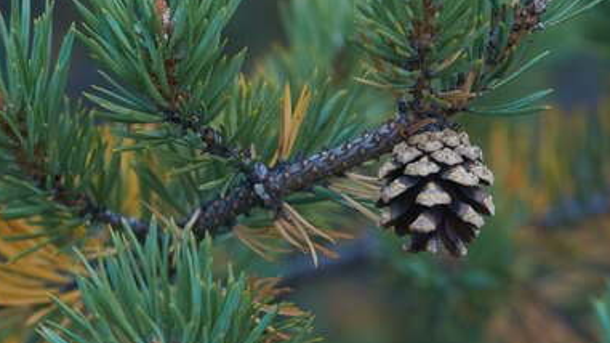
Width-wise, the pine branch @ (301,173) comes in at 0.4 inches.
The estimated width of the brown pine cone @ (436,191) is 1.5 inches.
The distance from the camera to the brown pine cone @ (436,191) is 18.6 inches.
